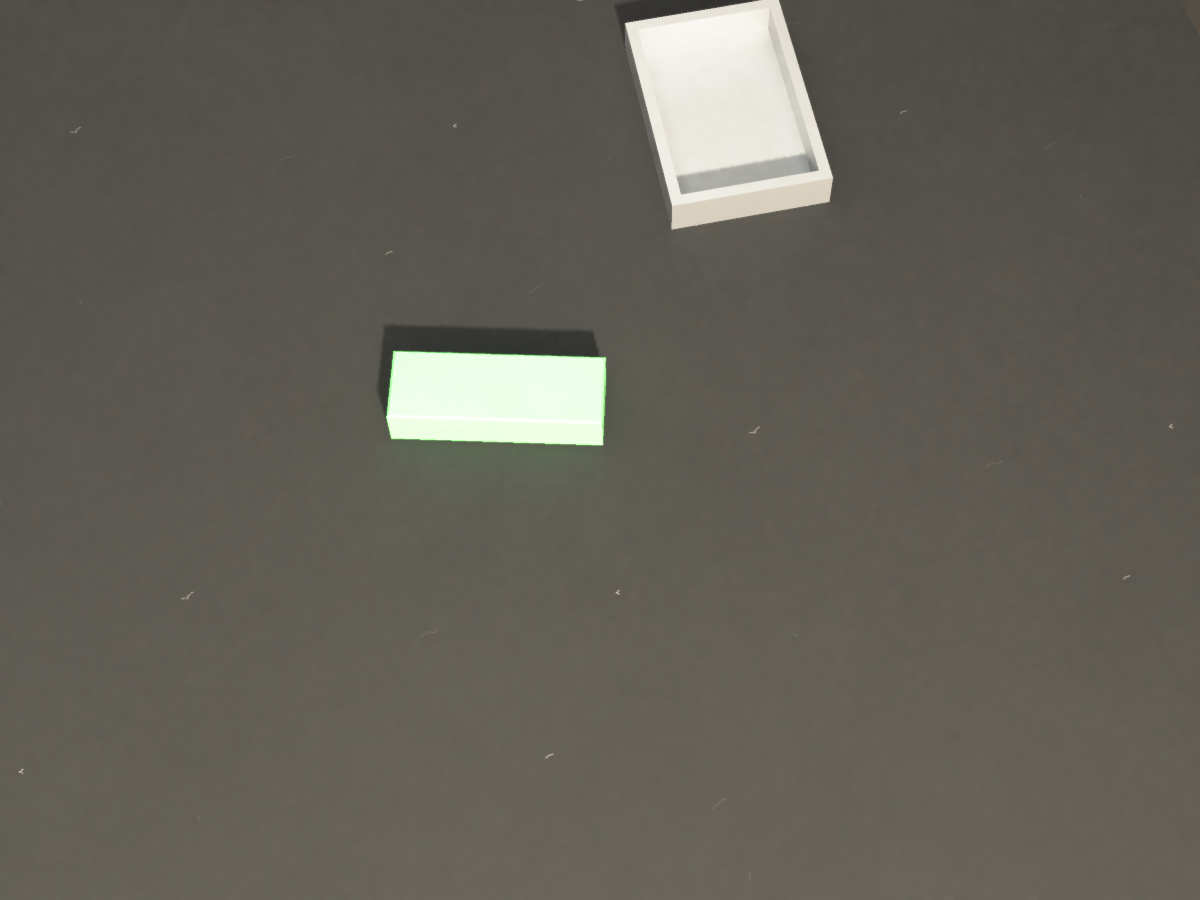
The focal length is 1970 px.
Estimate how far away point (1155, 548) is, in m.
0.725
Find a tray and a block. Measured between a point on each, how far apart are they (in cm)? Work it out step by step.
Tray: at (727, 113), depth ≈ 81.4 cm
Block: at (497, 397), depth ≈ 73.7 cm
Offset across the image ≈ 15.0 cm
Depth offset = 81.4 − 73.7 = 7.7 cm
Total distance = √(offset across the image² + depth offset²) = √(15.0² + 7.7²) = 16.9 cm
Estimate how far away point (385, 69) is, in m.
0.831
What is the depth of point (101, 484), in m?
0.744
